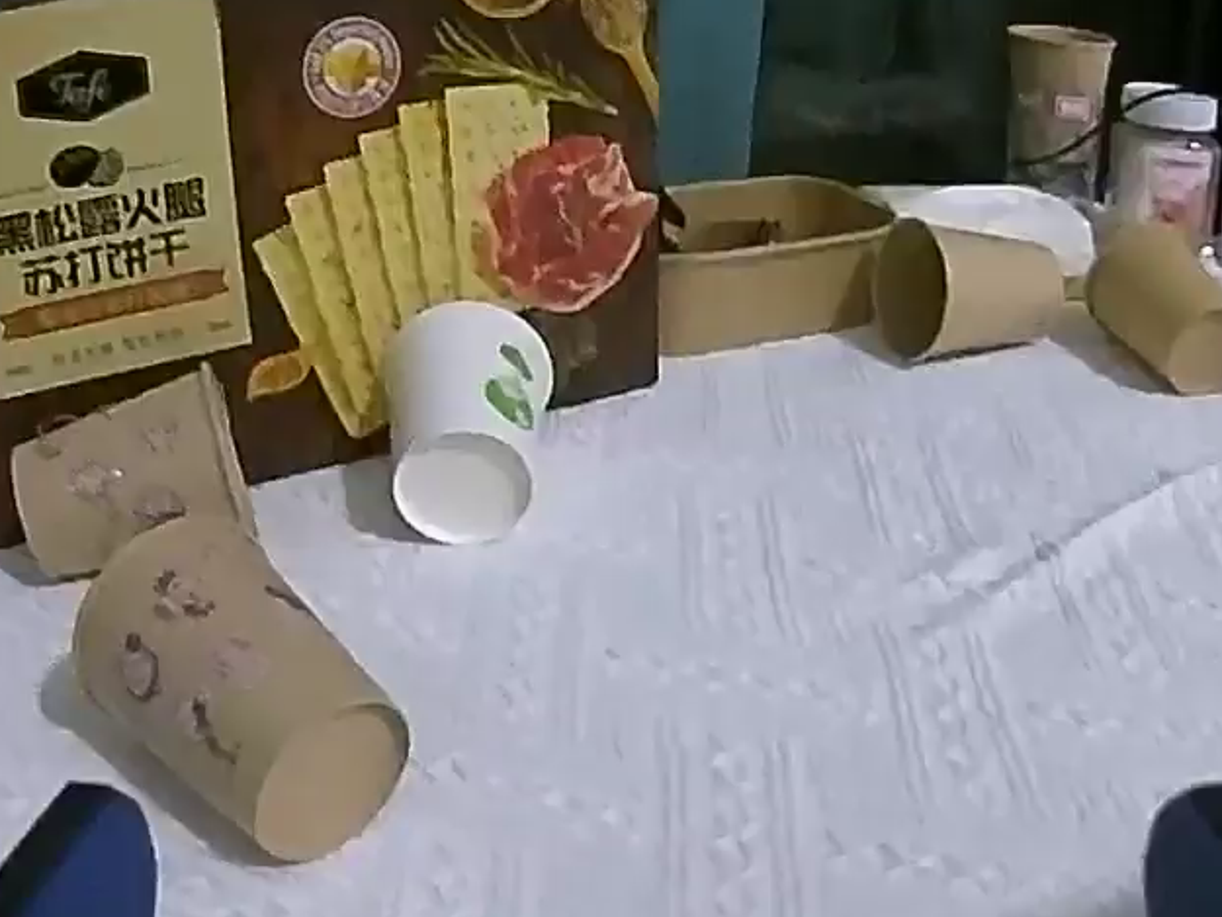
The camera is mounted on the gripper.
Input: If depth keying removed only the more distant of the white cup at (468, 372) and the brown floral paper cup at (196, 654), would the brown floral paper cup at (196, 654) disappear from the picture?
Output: no
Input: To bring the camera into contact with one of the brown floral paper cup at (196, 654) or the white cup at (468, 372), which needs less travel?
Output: the brown floral paper cup
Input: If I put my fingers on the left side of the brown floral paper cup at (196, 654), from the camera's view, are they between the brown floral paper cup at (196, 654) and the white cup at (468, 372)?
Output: no
